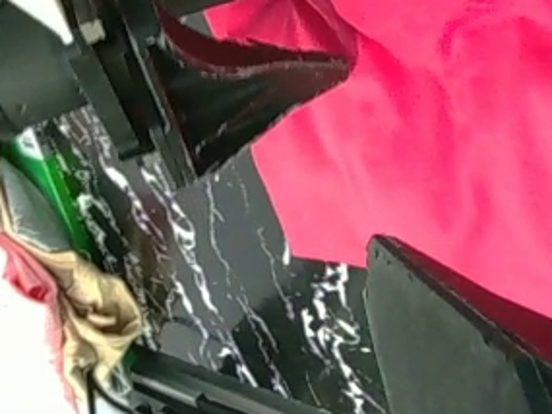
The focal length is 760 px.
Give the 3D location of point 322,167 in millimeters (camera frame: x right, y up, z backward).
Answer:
(21, 19, -364)

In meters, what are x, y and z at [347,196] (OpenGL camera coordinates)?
(0.032, 0.005, -0.361)

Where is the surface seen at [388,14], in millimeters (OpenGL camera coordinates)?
(42, 74, -292)

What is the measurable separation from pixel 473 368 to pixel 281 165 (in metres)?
0.283

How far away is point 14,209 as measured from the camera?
2.128 feet

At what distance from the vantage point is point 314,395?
0.534m

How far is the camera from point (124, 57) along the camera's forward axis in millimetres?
254

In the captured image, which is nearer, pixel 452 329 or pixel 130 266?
pixel 452 329

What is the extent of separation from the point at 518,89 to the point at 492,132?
2.2 centimetres

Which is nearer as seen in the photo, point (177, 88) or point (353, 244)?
point (177, 88)

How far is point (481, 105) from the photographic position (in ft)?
0.942

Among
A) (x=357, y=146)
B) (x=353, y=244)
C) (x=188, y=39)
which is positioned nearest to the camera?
(x=188, y=39)

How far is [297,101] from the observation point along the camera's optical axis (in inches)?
12.32

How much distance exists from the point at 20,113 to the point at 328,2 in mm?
134

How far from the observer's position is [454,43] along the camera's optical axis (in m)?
0.282

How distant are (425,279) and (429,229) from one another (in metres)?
0.216

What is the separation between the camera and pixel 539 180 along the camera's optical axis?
284 millimetres

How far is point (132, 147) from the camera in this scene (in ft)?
0.944

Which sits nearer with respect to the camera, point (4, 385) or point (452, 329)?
point (452, 329)

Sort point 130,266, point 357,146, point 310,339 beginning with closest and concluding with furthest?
point 357,146
point 310,339
point 130,266

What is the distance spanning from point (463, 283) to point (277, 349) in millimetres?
426

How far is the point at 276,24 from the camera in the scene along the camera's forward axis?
1.171 ft

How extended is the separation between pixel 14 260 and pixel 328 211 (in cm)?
37.5
